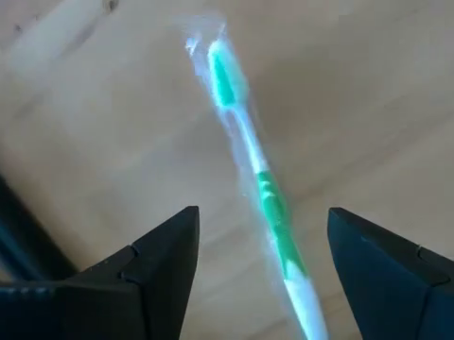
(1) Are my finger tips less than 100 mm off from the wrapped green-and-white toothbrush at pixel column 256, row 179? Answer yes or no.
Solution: yes
